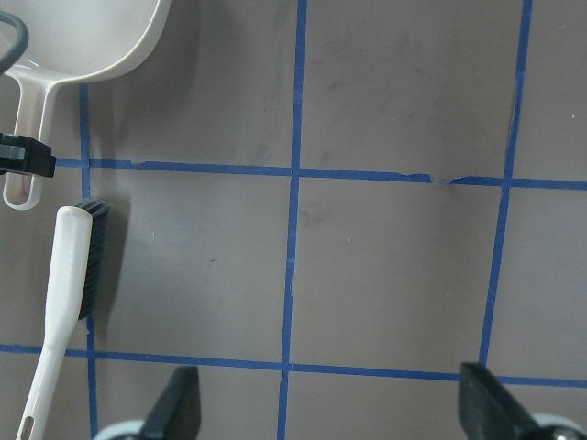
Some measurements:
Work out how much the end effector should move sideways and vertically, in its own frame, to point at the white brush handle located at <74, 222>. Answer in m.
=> left 0.244, up 0.029
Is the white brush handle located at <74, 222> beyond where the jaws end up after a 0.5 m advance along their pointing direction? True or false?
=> False
